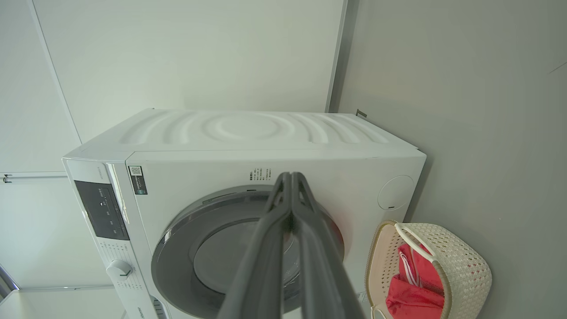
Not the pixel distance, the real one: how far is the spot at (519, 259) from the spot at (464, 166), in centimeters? 16.0 centimeters
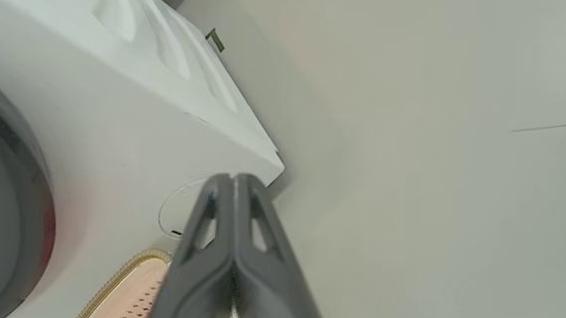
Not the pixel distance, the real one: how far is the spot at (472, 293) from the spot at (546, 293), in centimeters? 5.9 centimeters
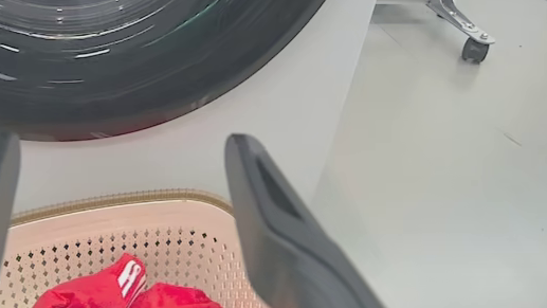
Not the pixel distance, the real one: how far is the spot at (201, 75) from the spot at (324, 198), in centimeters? 38.8 centimeters
